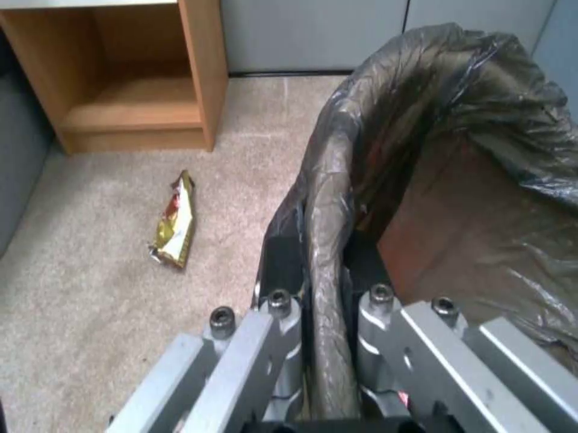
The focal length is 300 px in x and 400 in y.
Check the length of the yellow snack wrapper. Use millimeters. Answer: I'd guess 180 millimetres.
